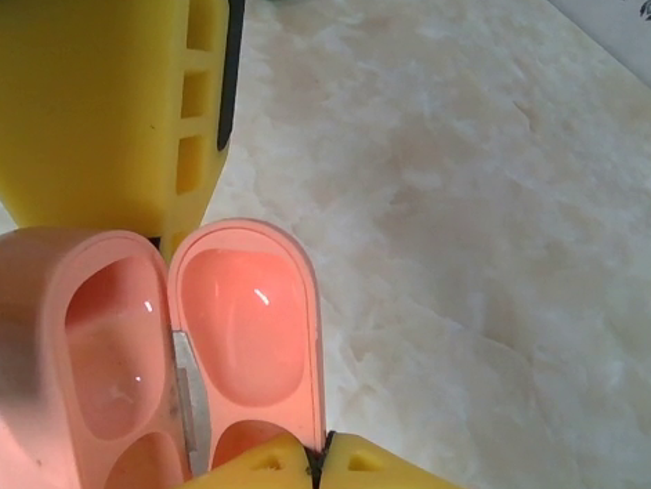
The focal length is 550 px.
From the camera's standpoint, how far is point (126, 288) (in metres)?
0.083

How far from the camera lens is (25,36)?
0.083m

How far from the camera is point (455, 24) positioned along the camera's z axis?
16.74 inches

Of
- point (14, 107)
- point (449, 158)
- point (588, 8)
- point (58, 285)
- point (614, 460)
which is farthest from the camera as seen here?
point (588, 8)

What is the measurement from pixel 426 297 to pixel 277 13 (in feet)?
0.772

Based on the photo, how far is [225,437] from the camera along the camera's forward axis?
90mm

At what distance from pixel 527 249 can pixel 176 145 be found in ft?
0.958

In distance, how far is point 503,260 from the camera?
13.02 inches

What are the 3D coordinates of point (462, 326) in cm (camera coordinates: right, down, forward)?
(7.7, 4.6, 30.5)

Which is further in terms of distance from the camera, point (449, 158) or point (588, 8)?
point (588, 8)

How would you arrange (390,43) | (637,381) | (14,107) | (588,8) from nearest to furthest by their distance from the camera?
(14,107)
(637,381)
(390,43)
(588,8)

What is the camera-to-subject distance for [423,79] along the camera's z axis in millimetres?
391

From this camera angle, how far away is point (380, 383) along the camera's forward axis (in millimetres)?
282

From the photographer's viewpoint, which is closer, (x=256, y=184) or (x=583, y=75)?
(x=256, y=184)

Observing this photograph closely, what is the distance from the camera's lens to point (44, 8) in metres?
0.080

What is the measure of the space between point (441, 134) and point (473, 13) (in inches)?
5.23

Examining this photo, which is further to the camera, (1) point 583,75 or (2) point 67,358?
(1) point 583,75

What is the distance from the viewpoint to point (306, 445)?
0.271ft

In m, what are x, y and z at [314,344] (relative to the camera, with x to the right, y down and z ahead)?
(-0.002, 0.015, 0.079)

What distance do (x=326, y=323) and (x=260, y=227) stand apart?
22.0 centimetres

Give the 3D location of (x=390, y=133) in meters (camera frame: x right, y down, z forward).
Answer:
(0.043, -0.073, 0.362)

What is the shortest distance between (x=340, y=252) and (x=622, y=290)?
177 millimetres

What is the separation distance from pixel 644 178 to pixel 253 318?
1.259ft
